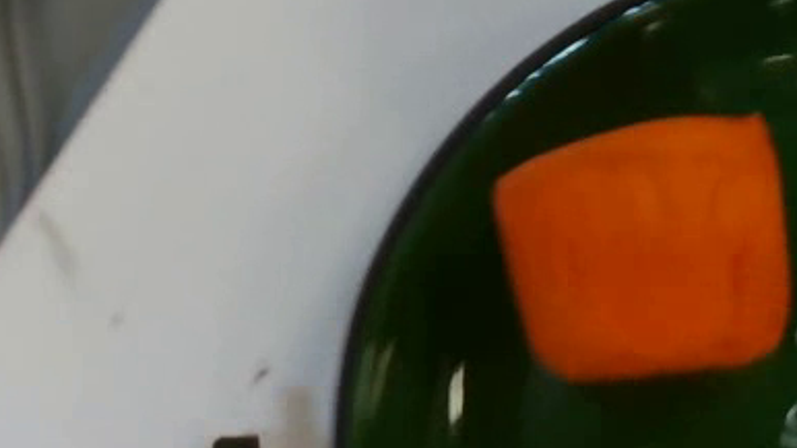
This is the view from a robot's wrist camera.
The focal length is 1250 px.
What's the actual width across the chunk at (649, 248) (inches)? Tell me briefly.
Width-wise, the chunk at (649, 248) comes in at 2.3 in.
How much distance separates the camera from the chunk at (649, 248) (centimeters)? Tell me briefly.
In this image, the depth of the chunk at (649, 248) is roughly 24.9 cm.
